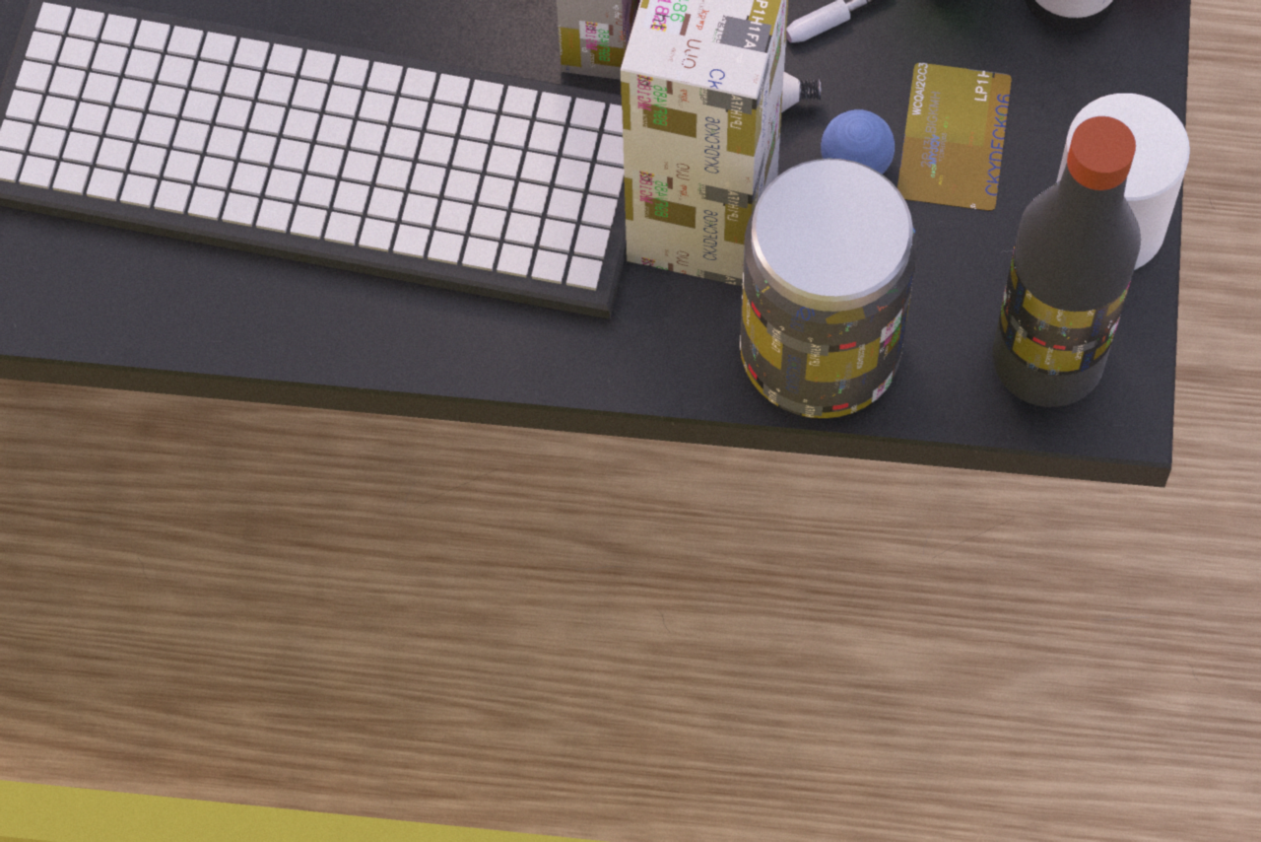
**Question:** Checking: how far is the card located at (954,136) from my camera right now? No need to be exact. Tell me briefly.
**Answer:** The camera is 169 centimetres from the card located at (954,136).

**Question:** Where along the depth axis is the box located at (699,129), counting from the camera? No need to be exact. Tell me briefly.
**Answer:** It's roughly 151 centimetres from the lens.

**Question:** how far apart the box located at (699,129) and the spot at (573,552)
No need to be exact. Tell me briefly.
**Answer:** The distance is about 87 centimetres.

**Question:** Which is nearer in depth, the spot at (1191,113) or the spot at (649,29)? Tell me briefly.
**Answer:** The spot at (649,29) is nearer.

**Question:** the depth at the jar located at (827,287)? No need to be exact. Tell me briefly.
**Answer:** It's about 150 centimetres away.

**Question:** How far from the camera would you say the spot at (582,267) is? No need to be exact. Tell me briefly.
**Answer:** It's 164 centimetres away.

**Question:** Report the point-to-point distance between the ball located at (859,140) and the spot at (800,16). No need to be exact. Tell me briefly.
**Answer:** My estimate is 11 centimetres.

